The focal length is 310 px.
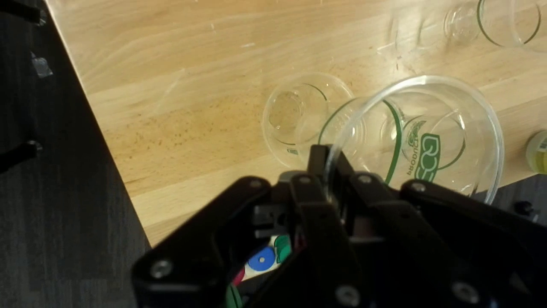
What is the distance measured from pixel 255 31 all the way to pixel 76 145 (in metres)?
1.066

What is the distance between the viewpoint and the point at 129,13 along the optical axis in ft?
1.139

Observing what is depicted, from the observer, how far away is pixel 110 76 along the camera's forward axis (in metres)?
0.352

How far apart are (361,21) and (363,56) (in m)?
0.041

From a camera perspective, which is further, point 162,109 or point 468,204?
point 162,109

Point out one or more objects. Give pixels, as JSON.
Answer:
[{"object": "held cup", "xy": [421, 139]}]

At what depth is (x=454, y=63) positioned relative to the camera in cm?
41.2

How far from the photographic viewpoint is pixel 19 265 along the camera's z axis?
120.2 centimetres

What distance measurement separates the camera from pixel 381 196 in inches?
4.51

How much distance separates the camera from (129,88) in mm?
358

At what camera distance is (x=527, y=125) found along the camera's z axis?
44.8 centimetres

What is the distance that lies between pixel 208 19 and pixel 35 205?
3.944 ft

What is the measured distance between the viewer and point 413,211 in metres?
0.099

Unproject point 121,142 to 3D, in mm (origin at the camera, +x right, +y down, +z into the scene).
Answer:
(-180, -15, 367)

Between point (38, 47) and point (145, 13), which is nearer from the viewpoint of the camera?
point (145, 13)

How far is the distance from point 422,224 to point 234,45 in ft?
1.067

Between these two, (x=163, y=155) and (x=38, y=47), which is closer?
(x=163, y=155)

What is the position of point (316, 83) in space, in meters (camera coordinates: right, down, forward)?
(0.052, -0.089, 0.389)
